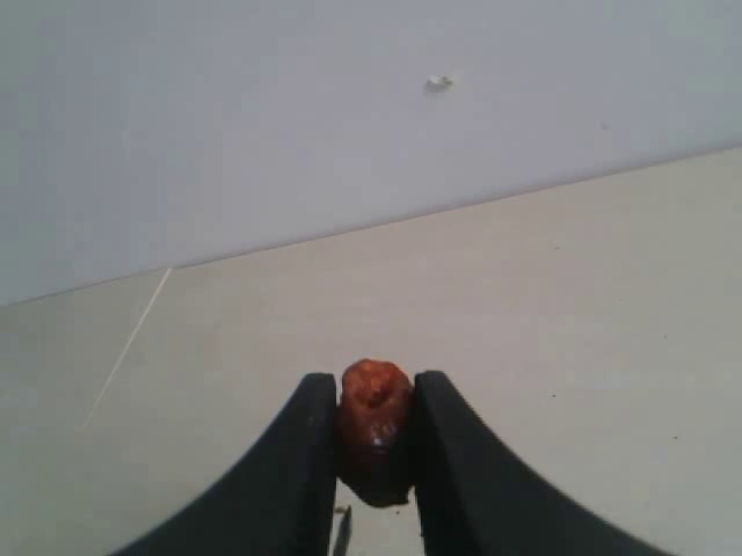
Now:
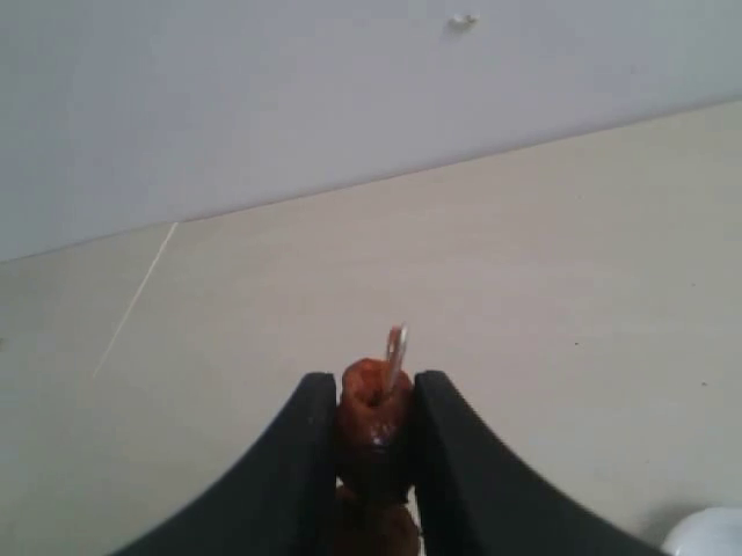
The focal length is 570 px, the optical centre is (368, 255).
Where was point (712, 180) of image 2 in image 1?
[683, 232]
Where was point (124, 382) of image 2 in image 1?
[115, 431]
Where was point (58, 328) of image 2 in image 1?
[51, 374]
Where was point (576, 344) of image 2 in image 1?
[557, 395]
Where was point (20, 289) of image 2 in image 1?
[15, 333]
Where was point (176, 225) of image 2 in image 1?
[170, 270]
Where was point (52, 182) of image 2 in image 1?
[49, 229]
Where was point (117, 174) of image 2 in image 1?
[112, 221]
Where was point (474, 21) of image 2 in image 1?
[451, 83]
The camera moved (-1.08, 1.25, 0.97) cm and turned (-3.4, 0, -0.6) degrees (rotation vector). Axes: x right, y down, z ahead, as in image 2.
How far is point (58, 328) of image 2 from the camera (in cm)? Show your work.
Same point in image 1: (51, 374)
Lens distortion: small
With the camera's turn undone = (51, 374) rotated by (3.4, 0, 0.6) degrees = (53, 336)
Shift in y = 336 - 328 = 8 px, too small to triangulate
Depth by eye ≈ 83.9 cm
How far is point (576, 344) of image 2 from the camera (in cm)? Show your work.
Same point in image 1: (557, 395)
Lens distortion: small
With the camera's turn undone = (557, 395) rotated by (3.4, 0, 0.6) degrees = (553, 362)
Shift in x = 553 - 576 = -23 px
Pixels from centre = 553 - 368 = 185 px
Depth = (focal length * move right - pixels from centre * move ahead) / shift = (570 * (-1.08) - 185 * 0.97) / (-23) = (-615.6 - 179.45) / (-23) = -795.05 / (-23) = 34.6 cm
